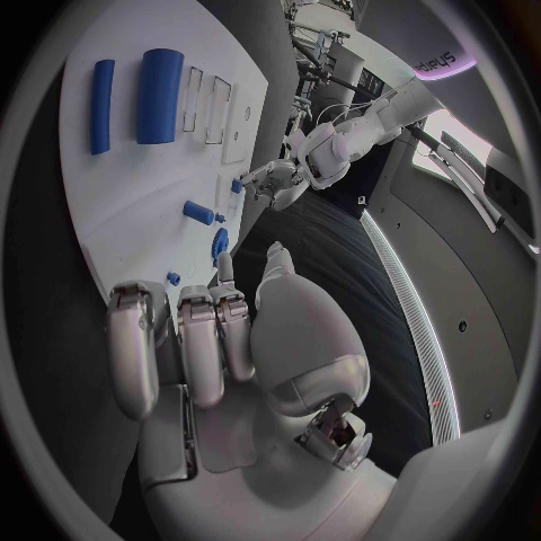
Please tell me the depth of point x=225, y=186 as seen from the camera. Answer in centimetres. 27.0 centimetres
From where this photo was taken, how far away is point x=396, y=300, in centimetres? 127.1 centimetres
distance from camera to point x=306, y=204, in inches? 80.8 inches
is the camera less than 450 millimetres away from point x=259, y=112 Yes
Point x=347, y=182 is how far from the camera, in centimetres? 246.0 centimetres
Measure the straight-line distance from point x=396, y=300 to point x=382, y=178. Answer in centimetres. 207.4 centimetres
